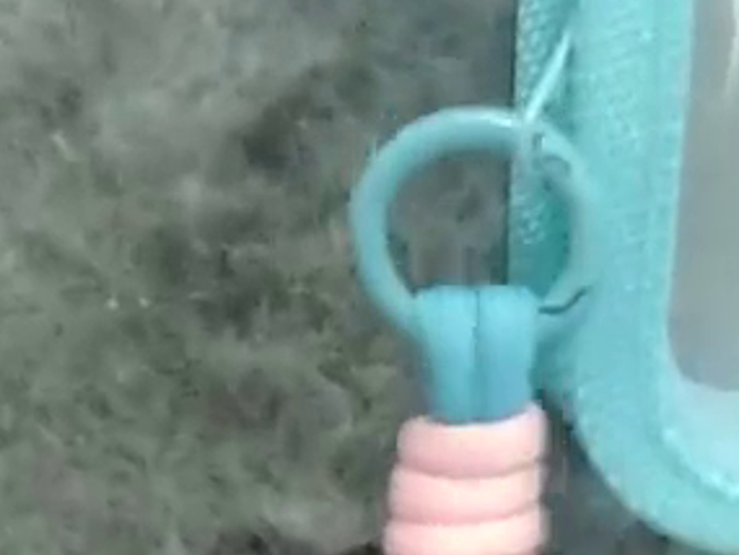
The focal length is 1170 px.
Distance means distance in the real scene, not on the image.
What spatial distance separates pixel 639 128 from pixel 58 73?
0.062 meters

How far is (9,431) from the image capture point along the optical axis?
13.7 cm

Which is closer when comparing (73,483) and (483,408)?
(483,408)

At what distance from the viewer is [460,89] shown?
0.132 m

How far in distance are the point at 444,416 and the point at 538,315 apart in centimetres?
1.4

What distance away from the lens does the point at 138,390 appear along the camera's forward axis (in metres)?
0.135

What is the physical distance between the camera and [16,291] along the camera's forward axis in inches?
5.32

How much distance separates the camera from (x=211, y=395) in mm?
135

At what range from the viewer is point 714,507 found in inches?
4.82

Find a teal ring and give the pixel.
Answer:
(449, 216)

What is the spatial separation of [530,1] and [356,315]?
3.9 cm

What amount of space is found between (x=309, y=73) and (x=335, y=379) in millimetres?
34

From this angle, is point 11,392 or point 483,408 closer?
point 483,408

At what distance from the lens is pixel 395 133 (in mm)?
131

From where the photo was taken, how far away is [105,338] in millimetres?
135

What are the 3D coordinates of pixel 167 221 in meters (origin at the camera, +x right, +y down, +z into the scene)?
(-0.022, -0.006, 0.134)

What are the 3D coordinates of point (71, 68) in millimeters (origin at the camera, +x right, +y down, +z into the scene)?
(-31, -22, 133)
